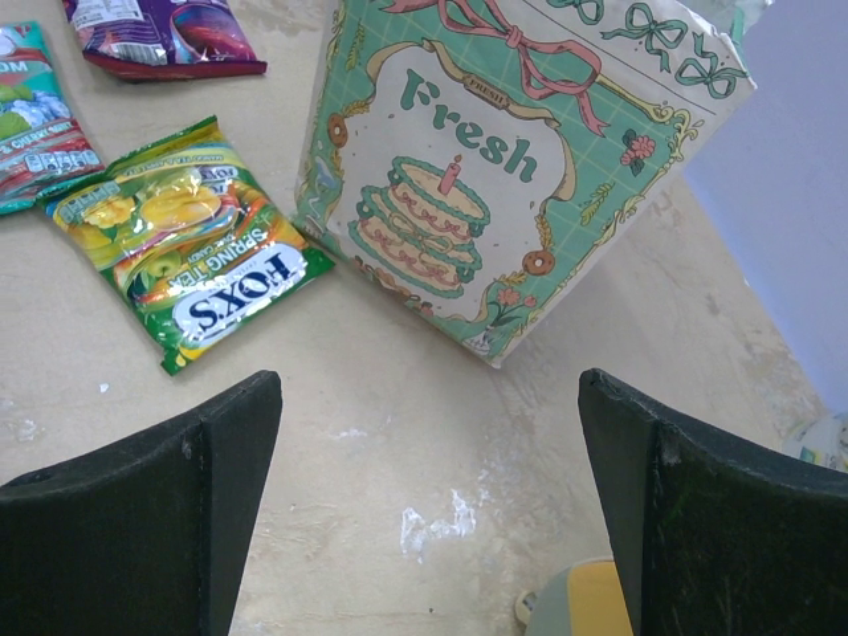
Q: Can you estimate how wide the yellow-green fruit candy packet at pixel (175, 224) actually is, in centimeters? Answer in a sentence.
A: That'd be about 12.3 cm.
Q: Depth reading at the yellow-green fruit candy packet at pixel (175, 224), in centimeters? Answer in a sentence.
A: It's roughly 35.8 cm from the lens.
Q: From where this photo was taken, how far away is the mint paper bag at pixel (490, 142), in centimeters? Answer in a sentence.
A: It's roughly 27.9 cm from the lens.
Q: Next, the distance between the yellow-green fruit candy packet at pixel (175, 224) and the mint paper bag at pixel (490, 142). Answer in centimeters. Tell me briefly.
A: Roughly 22.6 cm in a straight line.
